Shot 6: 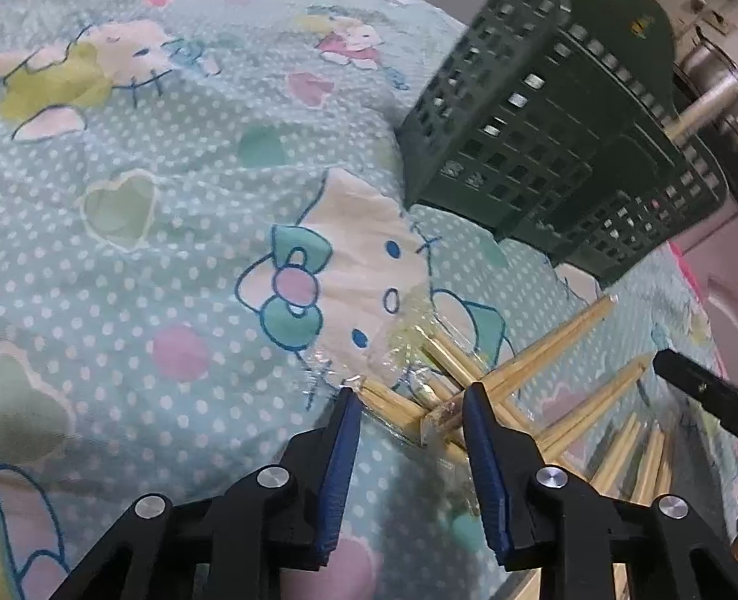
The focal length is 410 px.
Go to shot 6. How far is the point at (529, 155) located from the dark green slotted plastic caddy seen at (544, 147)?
Straight line: 8 millimetres.
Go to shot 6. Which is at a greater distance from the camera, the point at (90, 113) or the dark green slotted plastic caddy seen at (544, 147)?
I'd go with the dark green slotted plastic caddy seen at (544, 147).
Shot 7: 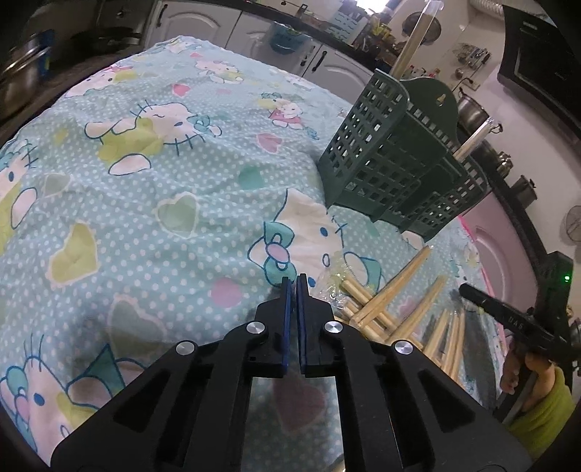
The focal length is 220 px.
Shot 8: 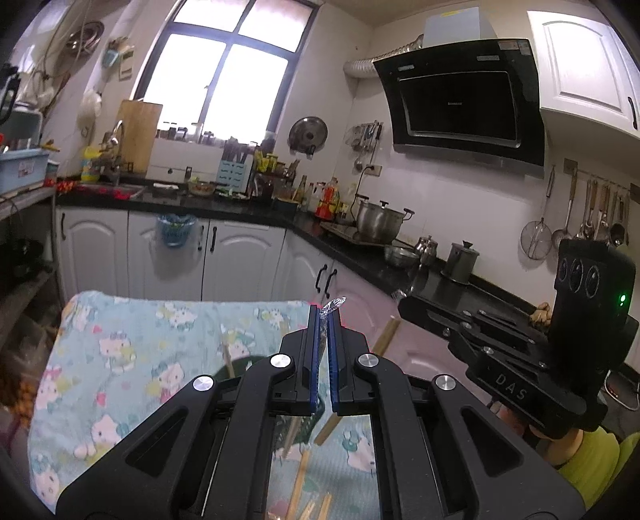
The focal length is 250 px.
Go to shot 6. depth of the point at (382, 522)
About 106 millimetres from the camera.
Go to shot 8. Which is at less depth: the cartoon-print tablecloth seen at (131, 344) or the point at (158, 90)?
The cartoon-print tablecloth seen at (131, 344) sits closer.
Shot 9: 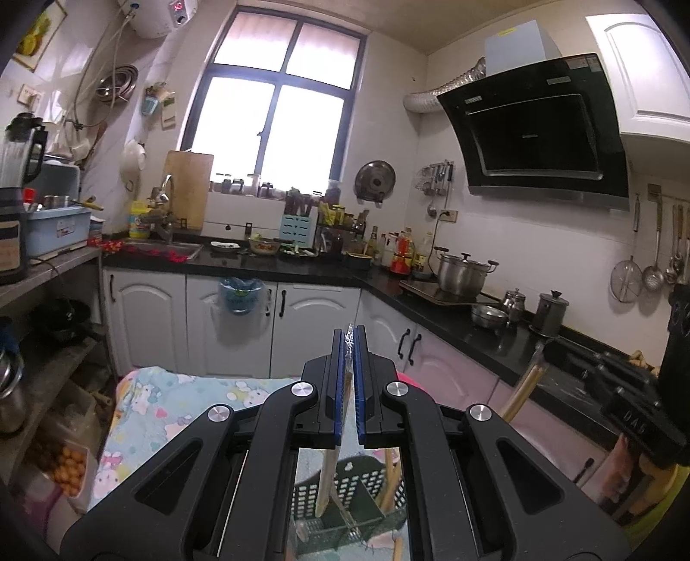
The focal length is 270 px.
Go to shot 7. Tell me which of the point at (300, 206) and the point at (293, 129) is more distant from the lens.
The point at (293, 129), I'd say.
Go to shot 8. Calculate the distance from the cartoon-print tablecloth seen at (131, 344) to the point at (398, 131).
Looks like 1500 millimetres.
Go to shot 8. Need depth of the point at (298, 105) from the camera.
I'd say 1606 millimetres.
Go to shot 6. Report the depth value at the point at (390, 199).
I'd estimate 171 millimetres.
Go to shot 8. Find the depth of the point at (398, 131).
Maybe 1238 millimetres.
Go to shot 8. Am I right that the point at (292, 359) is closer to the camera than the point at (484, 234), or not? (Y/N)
Y
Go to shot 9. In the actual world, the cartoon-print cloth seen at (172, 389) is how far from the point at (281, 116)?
Approximately 1725 millimetres.
